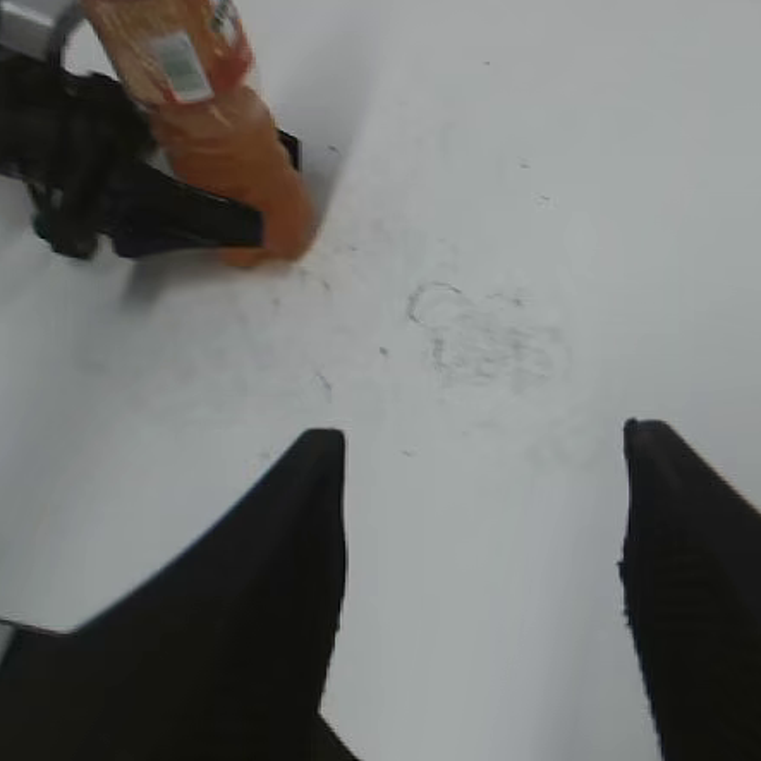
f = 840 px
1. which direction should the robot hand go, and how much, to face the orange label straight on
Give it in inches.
4.8 inches to the left / 1.3 inches up
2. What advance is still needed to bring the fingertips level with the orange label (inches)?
10.5 inches
